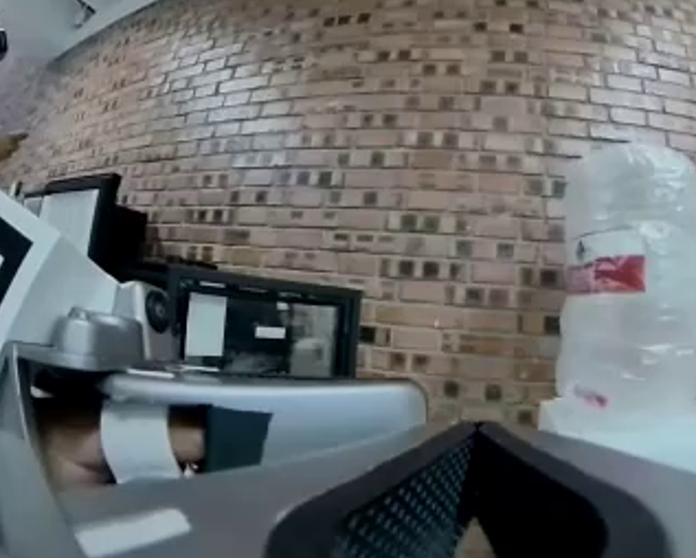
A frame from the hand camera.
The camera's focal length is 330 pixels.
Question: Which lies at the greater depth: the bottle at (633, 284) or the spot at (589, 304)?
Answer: Farther: the spot at (589, 304)

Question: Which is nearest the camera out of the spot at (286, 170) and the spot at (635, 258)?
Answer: That would be the spot at (635, 258).

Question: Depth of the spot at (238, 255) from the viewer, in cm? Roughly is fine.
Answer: Estimated at 104cm.

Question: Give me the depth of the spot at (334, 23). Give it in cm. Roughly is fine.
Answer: The spot at (334, 23) sits about 101cm away.

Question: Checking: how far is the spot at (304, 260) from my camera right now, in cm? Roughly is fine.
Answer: Maybe 95cm.

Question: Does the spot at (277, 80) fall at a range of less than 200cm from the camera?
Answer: Yep

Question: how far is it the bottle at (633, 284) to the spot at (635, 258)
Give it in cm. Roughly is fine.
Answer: 4cm

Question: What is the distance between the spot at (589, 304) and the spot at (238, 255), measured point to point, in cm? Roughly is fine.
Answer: My estimate is 94cm.

